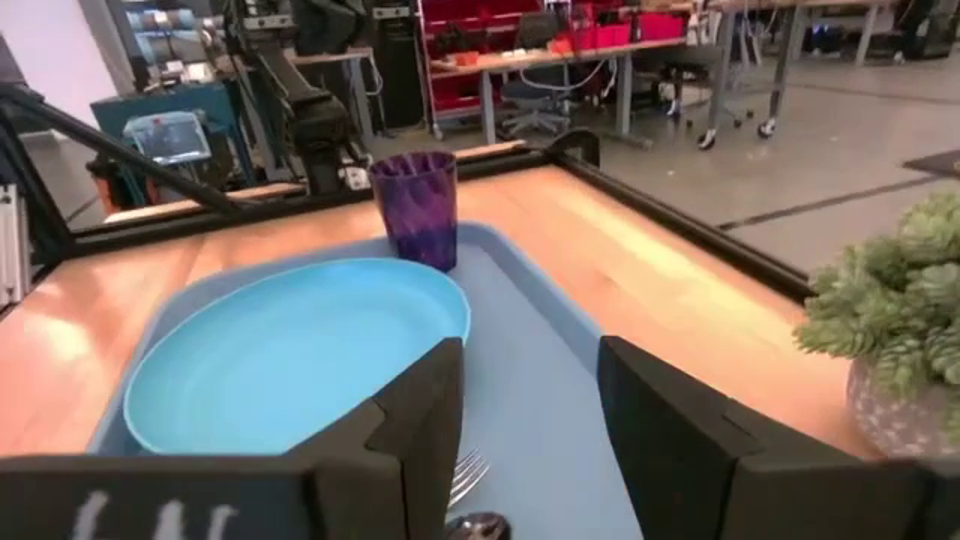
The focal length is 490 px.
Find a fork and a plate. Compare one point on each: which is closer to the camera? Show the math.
Fork: pixel (471, 467), depth ≈ 28.8 cm
Plate: pixel (294, 345), depth ≈ 40.7 cm
Compare the depths: 28.8 < 40.7
Closer to the camera: fork
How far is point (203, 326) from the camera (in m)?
0.401
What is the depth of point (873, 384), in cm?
24.5
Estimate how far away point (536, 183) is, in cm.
73.9
